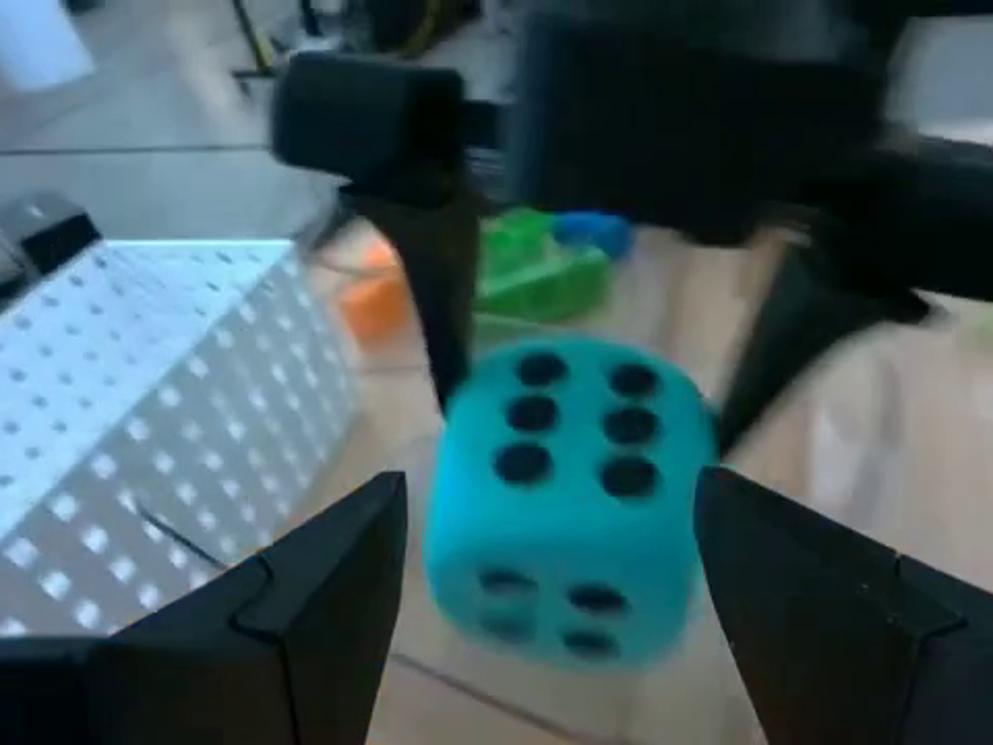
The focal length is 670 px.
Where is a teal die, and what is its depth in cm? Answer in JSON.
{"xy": [578, 437], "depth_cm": 18.8}
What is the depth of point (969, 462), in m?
0.313
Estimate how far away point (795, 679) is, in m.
0.077
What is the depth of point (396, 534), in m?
0.095
